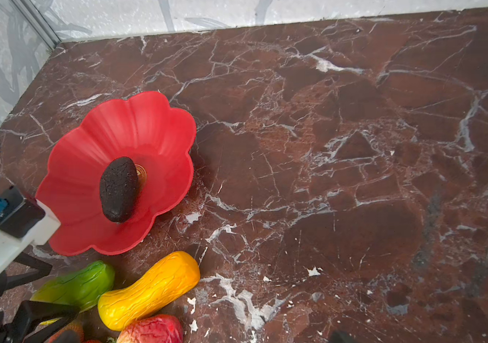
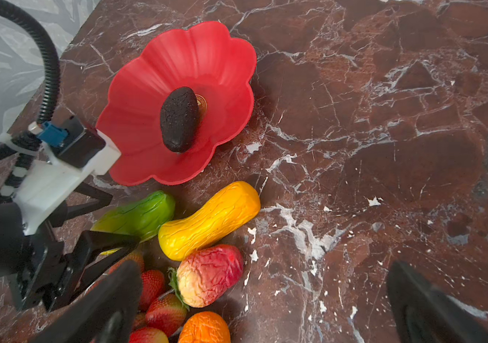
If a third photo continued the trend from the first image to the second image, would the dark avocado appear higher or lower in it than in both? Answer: higher
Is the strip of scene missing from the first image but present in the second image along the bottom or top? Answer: bottom
